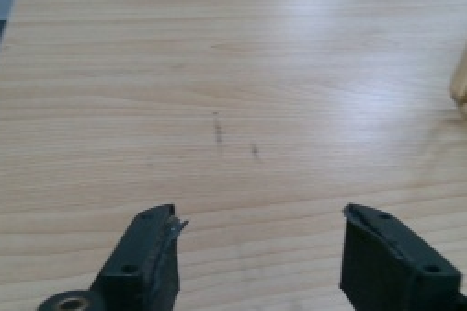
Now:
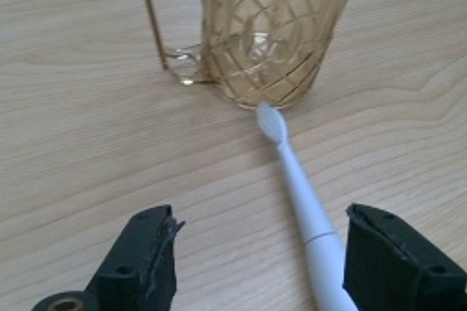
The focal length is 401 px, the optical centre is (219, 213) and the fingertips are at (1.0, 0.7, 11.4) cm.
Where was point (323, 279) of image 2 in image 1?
out of view
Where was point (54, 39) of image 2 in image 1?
[342, 72]
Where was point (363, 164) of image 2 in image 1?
out of view
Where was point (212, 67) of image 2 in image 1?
out of view
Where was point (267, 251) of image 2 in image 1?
out of view
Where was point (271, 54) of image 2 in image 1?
out of view
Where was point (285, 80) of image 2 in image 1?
out of view
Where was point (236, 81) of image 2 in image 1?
out of view
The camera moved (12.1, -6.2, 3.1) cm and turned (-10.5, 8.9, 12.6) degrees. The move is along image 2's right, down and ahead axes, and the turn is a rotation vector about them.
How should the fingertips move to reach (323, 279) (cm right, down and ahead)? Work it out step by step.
Same point in image 1: out of view, so can't triangulate
Depth ≈ 17.5 cm
Right of the camera = (x − centre x) × depth / focal length = (323 − 219) × 17.5 / 401 = 4.5 cm
Down from the camera = (y − centre y) × depth / focal length = (279 − 213) × 17.5 / 401 = 2.9 cm
Offset = (right, down, depth) − fingertips = (4.5, 2.9, 17.5) − (1.0, 0.7, 11.4) = (3.5, 2.2, 6.1) cm
Is that point where the fingertips would close? no
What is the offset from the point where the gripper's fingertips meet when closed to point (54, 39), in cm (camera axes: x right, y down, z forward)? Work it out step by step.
Same point in image 1: (342, 72)
Lens distortion: small
Corrected for the turn = (342, 72) rotated by (10.5, -8.9, -12.6) degrees = (241, -30)
Disparity in x = 241 − 54 = 187 px
Pixels from centre = 241 − 219 = 22 px
Depth = (focal length × move right − pixels from centre × move ahead) / disparity = (401 × 12.1 − 22 × 3.1) / 187 = (4852.1 − 68.2) / 187 = 4783.9 / 187 = 25.6 cm
Right of the camera = (x − centre x) × depth / focal length = (54 − 219) × 25.6 / 401 = -10.5 cm
Down from the camera = (y − centre y) × depth / focal length = (39 − 213) × 25.6 / 401 = -11.1 cm
Offset = (right, down, depth) − fingertips = (-10.5, -11.1, 25.6) − (1.0, 0.7, 11.4) = (-11.5, -11.8, 14.2) cm
Is that point where the fingertips would close? no
